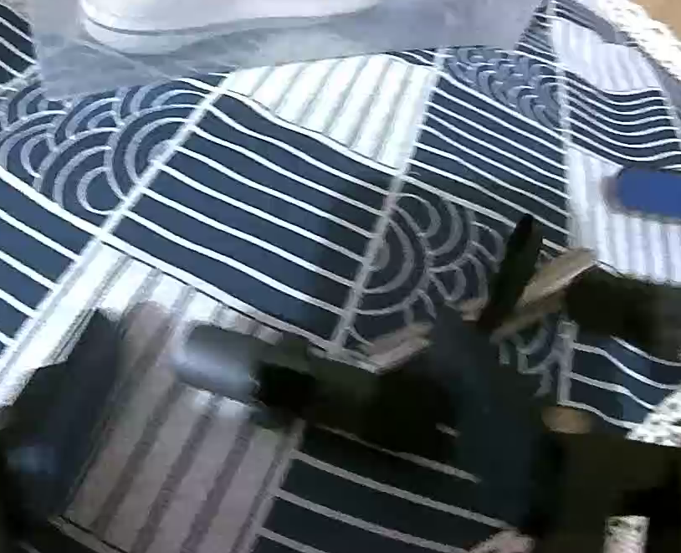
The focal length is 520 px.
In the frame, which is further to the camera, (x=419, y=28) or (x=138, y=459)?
(x=419, y=28)

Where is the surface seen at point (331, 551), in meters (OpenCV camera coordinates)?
(0.000, 0.064, 0.107)

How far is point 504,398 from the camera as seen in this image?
0.291 feet

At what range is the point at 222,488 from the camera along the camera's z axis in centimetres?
11.0

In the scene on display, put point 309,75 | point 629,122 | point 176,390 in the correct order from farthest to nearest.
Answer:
point 629,122, point 309,75, point 176,390

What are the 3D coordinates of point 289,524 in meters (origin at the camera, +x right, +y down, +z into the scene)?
(-0.010, 0.058, 0.109)

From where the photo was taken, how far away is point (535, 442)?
0.253 feet

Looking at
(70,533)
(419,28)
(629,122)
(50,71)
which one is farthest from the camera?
(629,122)

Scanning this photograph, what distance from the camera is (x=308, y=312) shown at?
141mm

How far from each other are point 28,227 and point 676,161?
0.914 feet

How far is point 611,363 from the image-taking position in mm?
157

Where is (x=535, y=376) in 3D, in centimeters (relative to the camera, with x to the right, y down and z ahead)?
(6.0, 3.2, 14.9)

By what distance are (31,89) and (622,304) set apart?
0.20 m

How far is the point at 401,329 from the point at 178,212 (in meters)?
0.07

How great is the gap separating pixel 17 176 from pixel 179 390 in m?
0.09

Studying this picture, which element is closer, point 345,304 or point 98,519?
point 98,519

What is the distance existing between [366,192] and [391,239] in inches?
0.80

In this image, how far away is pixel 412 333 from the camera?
0.465 feet

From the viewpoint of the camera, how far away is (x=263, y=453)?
0.385 ft

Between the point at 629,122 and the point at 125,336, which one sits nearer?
the point at 125,336

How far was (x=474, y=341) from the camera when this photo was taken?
0.351ft

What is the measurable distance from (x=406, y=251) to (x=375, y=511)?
81 millimetres

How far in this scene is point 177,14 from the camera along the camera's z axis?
15.1 centimetres
